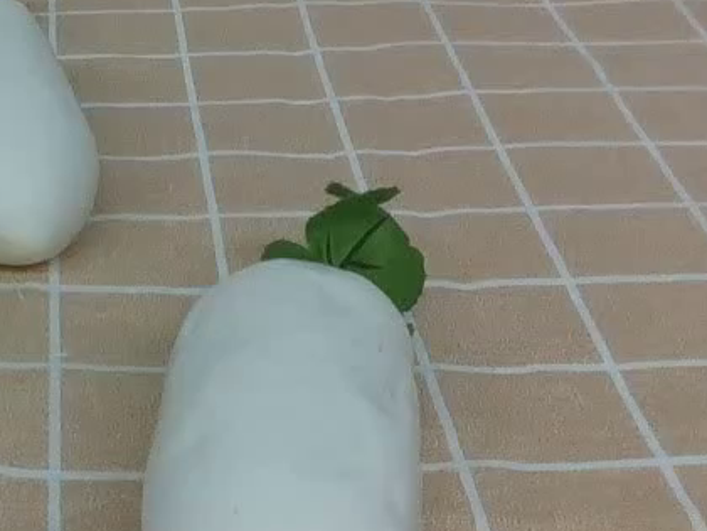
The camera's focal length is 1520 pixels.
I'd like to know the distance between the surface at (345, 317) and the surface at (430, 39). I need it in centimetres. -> 26.7
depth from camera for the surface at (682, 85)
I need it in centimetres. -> 55.7
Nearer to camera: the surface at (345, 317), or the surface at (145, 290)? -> surface at (345, 317)
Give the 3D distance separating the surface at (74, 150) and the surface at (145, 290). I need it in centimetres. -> 4.4
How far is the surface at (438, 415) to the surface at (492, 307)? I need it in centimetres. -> 5.3
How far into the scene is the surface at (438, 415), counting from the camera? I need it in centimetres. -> 38.4
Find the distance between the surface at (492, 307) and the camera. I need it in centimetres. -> 42.7
